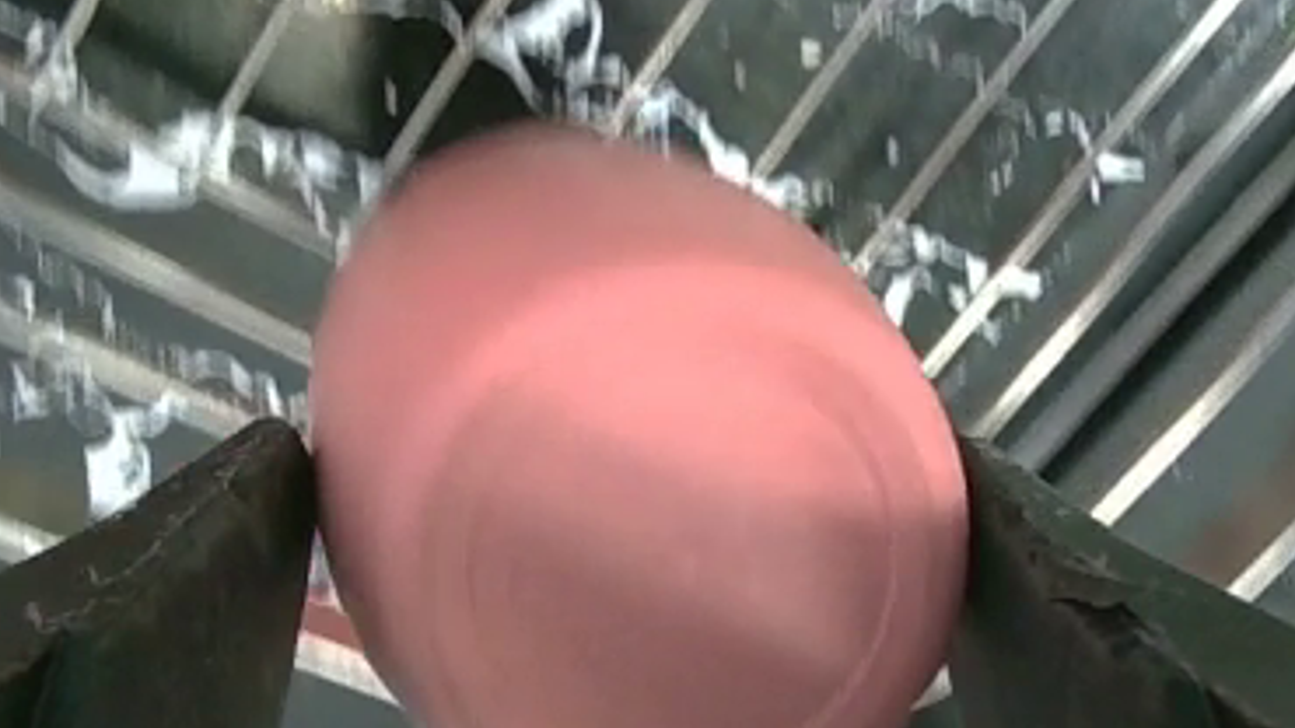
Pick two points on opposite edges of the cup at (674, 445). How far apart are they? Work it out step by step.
Real size ≈ 5.5 cm
Edge pixels: (376, 670), (871, 298)
Size in the image = √((871 - 376)² + (670 - 298)²) = 619 px
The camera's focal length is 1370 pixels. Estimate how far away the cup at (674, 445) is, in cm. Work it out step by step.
Depth = focal length · real size / size in the image = 1370 · 5.5 / 619 = 12.2 cm
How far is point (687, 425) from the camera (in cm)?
11.6
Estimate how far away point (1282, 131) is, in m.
0.31
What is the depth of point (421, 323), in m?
0.12
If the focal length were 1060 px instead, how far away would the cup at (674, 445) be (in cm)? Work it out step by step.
Depth = focal length · real size / size in the image = 1060 · 5.5 / 619 = 9.4 cm
